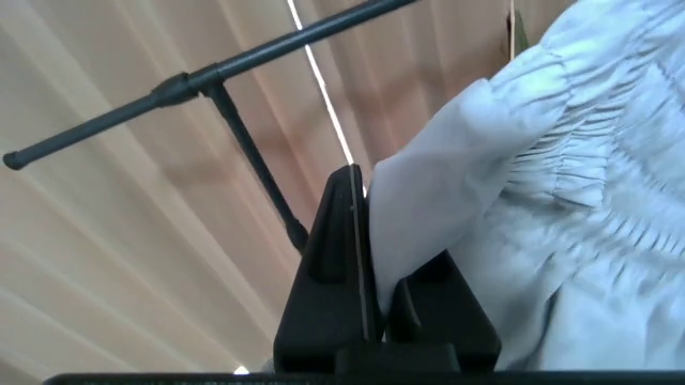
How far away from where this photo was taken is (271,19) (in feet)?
2.033

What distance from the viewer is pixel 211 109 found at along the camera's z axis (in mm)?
725

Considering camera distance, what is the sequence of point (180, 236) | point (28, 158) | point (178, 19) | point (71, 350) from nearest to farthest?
point (28, 158) < point (178, 19) < point (180, 236) < point (71, 350)

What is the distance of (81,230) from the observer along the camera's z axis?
830 millimetres

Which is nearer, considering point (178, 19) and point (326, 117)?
point (178, 19)

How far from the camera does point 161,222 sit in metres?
0.872

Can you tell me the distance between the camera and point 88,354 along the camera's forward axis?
3.763 feet

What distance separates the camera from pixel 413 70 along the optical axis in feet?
2.383

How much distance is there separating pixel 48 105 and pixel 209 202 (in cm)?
35.9

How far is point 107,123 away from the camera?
43.2 centimetres

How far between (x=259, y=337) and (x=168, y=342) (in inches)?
11.79

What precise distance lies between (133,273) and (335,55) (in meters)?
0.779

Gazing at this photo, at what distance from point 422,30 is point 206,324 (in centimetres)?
105.3

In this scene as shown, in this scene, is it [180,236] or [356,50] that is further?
[180,236]

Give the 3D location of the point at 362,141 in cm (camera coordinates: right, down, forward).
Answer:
(5.5, -11.9, 80.3)

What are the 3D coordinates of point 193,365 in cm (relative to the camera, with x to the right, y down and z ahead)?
(-52.9, 62.8, 126.6)

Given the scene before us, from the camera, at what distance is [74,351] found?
1125 mm

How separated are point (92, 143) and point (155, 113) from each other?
0.496 ft

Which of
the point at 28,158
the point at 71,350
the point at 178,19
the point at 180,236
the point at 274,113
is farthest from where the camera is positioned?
the point at 71,350

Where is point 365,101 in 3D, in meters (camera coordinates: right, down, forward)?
(0.059, -0.201, 0.758)

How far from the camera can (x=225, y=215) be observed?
885 mm

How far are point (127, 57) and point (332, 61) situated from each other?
37.3 cm
